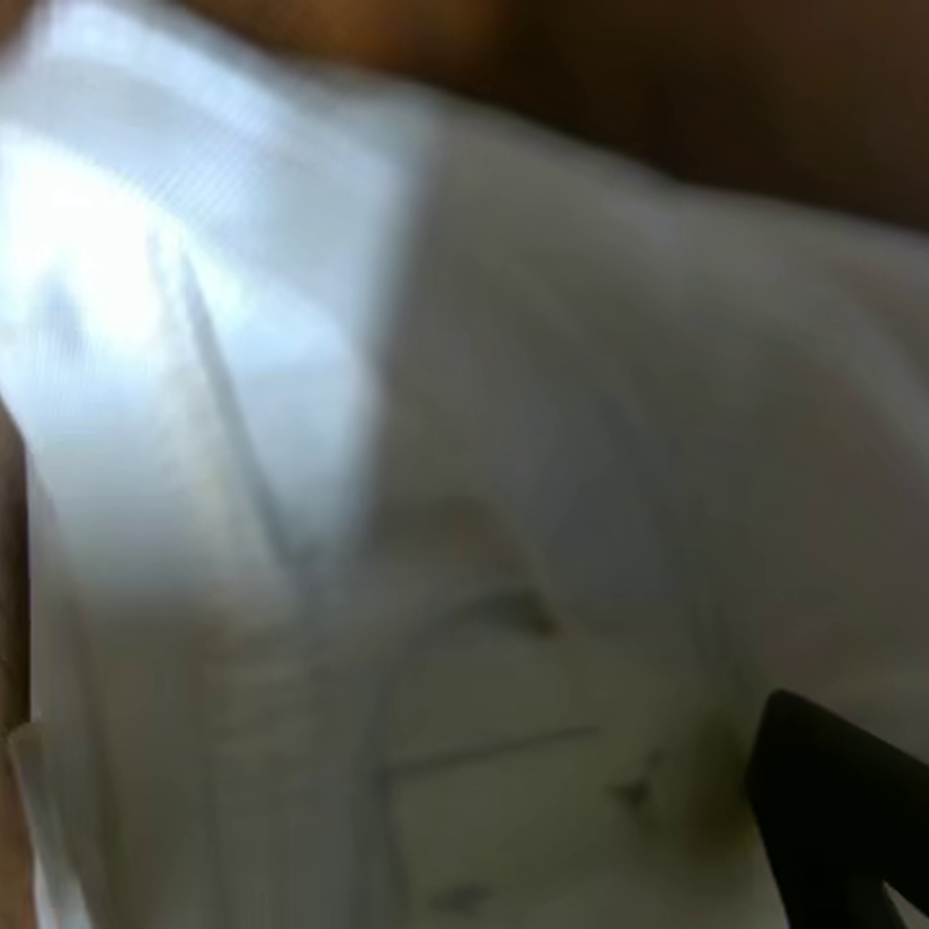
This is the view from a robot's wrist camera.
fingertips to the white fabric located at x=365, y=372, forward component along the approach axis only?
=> approx. 3.4 cm
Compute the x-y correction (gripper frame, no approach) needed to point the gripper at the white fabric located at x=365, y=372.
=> 0.3 cm right / 3.6 cm up
